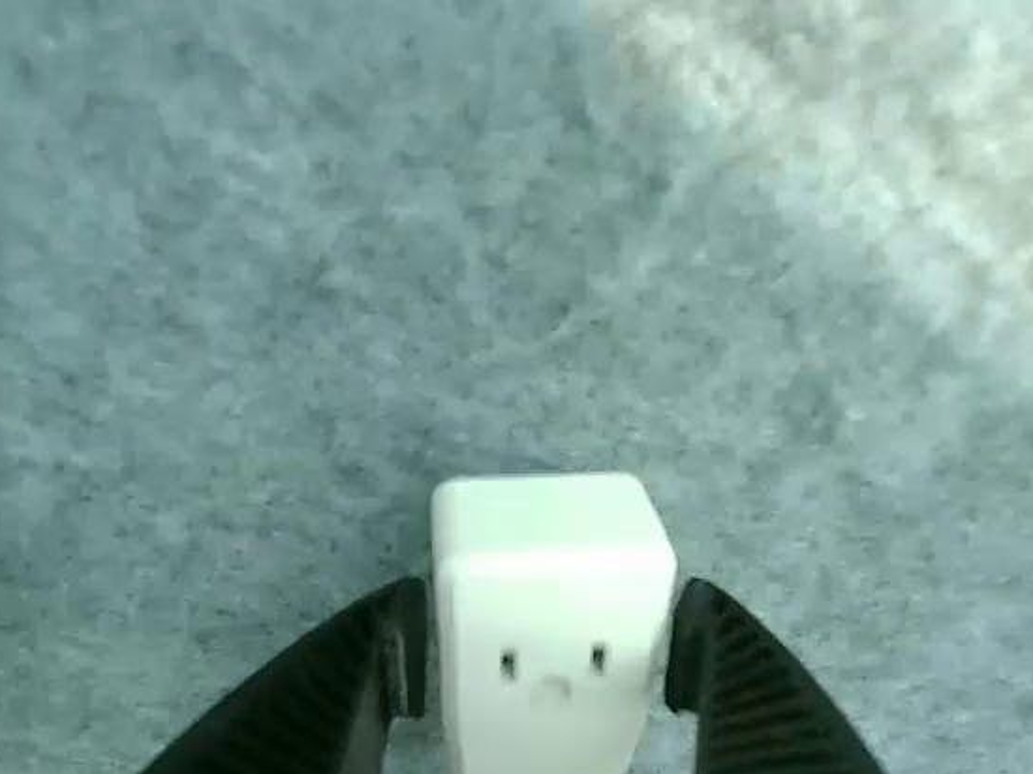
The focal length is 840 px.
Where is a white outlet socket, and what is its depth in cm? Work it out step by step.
Location: (549, 543)
Opposite edges: (438, 645), (663, 637)
Size in the image = sqrt((663 - 438)**2 + (645 - 637)**2) = 225 px
Real size ~ 3.1 cm
Depth = focal length * real size / size in the image = 840 * 3.1 / 225 = 11.6 cm
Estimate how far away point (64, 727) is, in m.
0.173
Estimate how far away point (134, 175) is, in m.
0.111
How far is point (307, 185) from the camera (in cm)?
11.1
